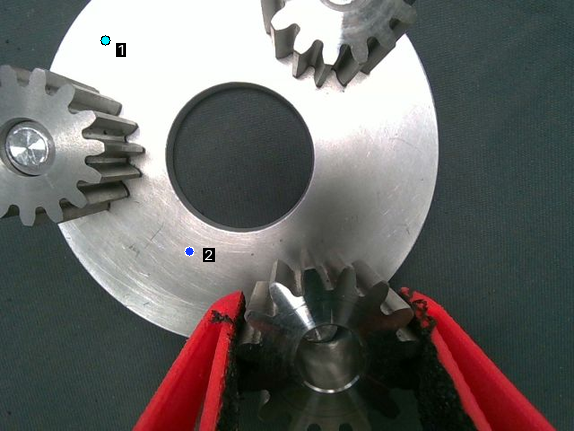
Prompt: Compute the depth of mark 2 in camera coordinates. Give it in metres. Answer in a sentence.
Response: The depth of mark 2 is 0.123m.

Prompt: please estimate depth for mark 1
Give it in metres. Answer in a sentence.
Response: The range from the camera to mark 1 is 0.110m.

